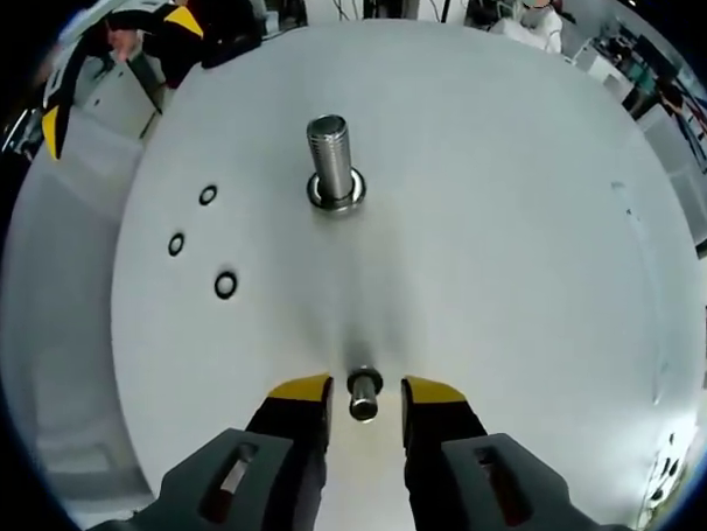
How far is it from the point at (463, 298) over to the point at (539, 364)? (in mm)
75 mm
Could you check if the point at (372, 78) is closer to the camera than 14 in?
yes
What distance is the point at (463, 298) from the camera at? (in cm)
13.7 cm
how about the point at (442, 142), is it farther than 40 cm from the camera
no
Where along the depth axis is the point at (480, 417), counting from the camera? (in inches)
4.5 in
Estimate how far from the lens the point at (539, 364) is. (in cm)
12.0 cm
